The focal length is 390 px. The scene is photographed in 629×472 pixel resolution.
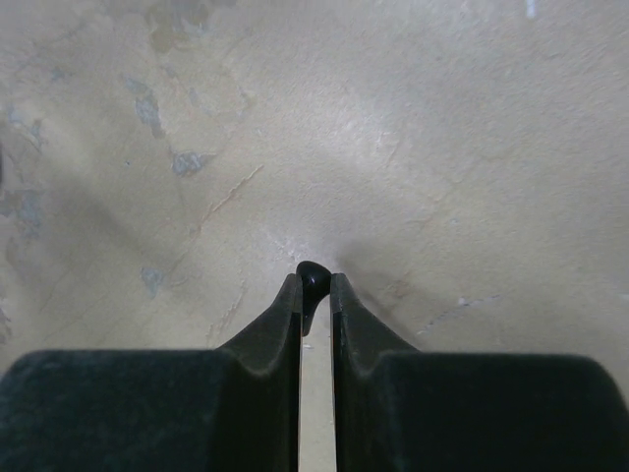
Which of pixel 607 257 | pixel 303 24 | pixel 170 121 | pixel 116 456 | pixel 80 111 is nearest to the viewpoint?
pixel 116 456

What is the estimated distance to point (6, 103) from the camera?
0.245 meters

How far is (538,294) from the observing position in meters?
0.143

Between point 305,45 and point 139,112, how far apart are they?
100mm

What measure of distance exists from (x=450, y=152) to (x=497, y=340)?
2.97 inches

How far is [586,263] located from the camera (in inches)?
5.33

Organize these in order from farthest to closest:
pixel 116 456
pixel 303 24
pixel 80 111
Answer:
pixel 80 111 > pixel 303 24 > pixel 116 456

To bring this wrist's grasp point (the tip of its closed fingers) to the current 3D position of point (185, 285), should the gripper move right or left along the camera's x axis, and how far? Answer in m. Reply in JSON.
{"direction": "left", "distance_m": 0.072}

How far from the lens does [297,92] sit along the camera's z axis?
0.554 ft

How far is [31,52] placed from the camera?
9.07 inches

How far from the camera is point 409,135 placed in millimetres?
153

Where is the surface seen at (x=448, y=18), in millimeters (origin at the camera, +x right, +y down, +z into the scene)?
(48, -83, 142)

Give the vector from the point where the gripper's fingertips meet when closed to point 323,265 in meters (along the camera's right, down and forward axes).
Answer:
(0.002, -0.005, 0.025)

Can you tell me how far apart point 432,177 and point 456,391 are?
12.9cm

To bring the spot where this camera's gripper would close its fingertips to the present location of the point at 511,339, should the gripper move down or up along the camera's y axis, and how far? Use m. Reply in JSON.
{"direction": "down", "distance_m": 0.022}

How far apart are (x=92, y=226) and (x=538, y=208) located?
23.3 cm

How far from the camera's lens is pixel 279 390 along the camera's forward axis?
0.152 ft

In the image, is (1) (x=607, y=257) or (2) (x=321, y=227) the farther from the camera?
(2) (x=321, y=227)

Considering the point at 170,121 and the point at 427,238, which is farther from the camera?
the point at 170,121

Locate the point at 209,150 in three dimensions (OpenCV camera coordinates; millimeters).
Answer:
(-55, -45, 190)

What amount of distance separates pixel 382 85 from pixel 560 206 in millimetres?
81

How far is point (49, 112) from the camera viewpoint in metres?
0.231

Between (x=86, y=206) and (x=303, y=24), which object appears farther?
(x=86, y=206)

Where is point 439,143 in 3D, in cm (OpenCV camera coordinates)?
(4.6, -3.8, 14.9)

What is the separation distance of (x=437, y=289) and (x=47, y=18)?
0.263 m

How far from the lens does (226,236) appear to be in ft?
0.632

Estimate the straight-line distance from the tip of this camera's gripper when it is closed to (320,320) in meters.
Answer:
0.036
